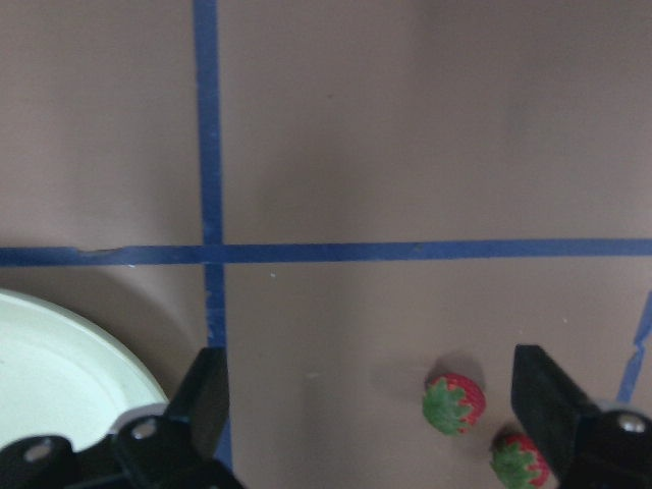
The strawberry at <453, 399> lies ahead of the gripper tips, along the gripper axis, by 7.6 centimeters.
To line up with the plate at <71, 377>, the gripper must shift left.
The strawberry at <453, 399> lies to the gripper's right.
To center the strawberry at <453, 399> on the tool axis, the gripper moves 4.8 centimeters to the right and 5.8 centimeters down.
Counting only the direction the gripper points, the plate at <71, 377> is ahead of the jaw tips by 6.7 centimeters.
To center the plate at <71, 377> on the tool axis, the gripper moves 14.4 centimeters to the left and 4.3 centimeters down.
